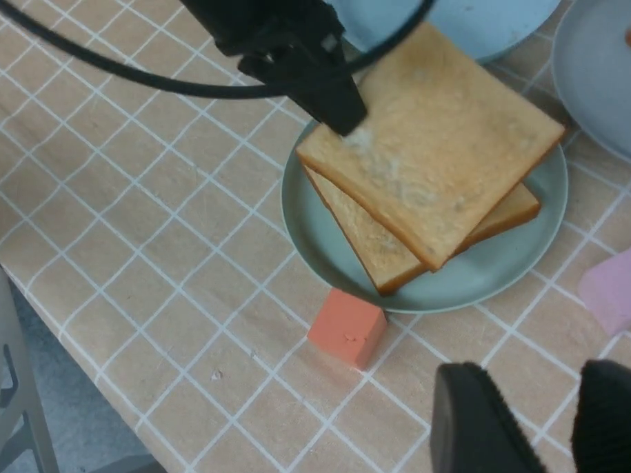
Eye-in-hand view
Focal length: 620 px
| estimated width of the orange-red block at (346, 334) | 4cm |
| less depth (the mint-green plate at (478, 276) vs the worktop at (134, 276)) | the mint-green plate |
| distance camera to the orange-red block at (346, 334) | 37cm |
| the orange-red block at (346, 334) distance from the mint-green plate at (478, 276) | 10cm |
